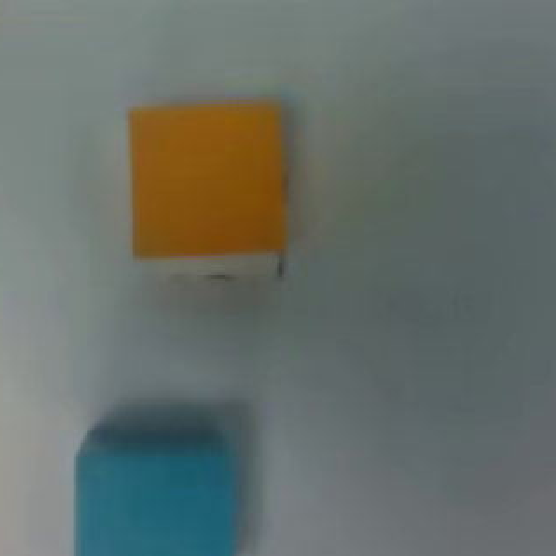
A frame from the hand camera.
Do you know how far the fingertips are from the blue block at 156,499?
6.3 inches.
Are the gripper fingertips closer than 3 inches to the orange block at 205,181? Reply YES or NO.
NO.
